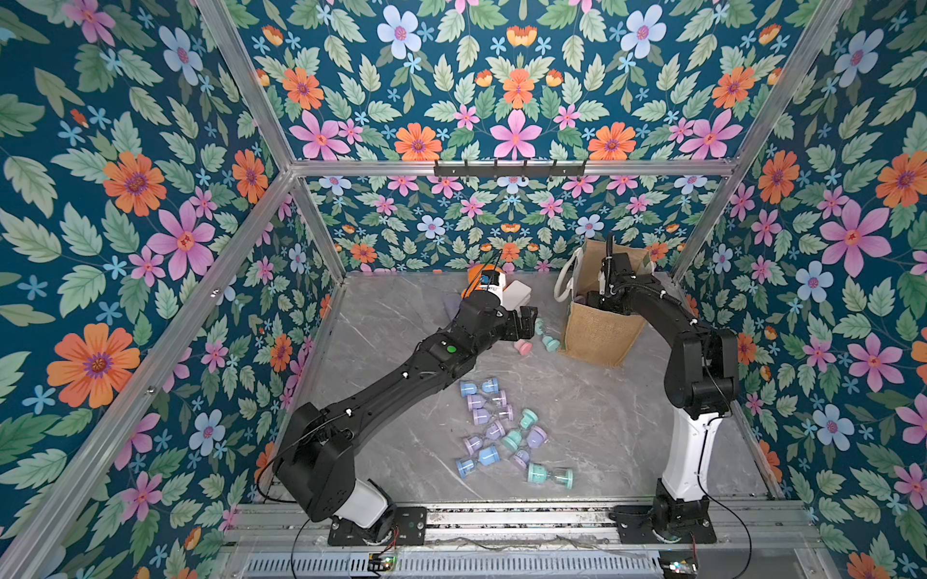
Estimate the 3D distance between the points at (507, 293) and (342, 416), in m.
0.727
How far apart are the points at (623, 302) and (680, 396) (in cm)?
24.3
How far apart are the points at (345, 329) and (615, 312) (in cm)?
79.1
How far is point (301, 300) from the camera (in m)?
1.055
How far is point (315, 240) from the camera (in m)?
1.114
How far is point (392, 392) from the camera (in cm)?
49.7
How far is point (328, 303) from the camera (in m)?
1.209
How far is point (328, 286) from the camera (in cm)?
121.2
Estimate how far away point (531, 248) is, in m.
1.190
